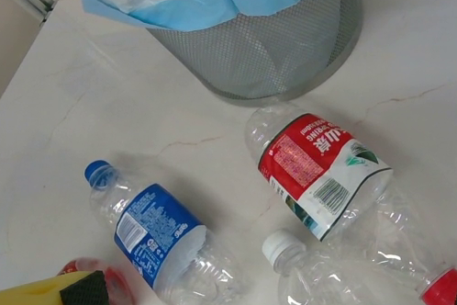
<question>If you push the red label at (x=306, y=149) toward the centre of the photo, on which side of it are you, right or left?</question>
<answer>Right.</answer>
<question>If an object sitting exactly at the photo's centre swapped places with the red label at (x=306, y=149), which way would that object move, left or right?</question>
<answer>Right.</answer>
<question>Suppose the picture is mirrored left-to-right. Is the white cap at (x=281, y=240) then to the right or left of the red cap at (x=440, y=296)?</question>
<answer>Right.</answer>
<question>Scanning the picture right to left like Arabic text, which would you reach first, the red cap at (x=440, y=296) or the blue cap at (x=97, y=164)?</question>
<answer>The red cap.</answer>
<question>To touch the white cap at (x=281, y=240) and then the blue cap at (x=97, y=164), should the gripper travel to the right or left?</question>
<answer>Left.</answer>
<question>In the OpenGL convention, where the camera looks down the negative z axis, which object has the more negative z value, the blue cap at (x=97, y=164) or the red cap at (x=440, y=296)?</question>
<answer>The blue cap.</answer>
